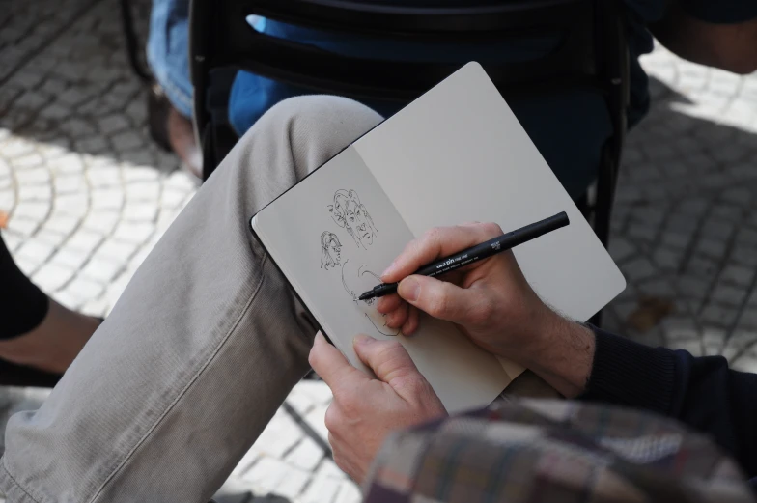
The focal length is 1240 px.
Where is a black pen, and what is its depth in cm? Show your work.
Position in the image: (478, 252)
Edges: (360, 298), (567, 217)
Size in pixels = √((567 - 360)² + (298 - 217)²) = 222 px
Real size ≈ 14.0 cm
Depth = focal length · real size / size in pixels = 1240 · 14.0 / 222 = 78.2 cm
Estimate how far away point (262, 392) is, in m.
0.847
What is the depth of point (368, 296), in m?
0.787
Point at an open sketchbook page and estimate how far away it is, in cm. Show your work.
Position in the image: (488, 186)
Edges: (403, 109), (613, 296)
Size in pixels = √((613 - 403)² + (296 - 109)²) = 281 px
Real size ≈ 19.6 cm
Depth = focal length · real size / size in pixels = 1240 · 19.6 / 281 = 86.5 cm
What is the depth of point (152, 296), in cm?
83.2
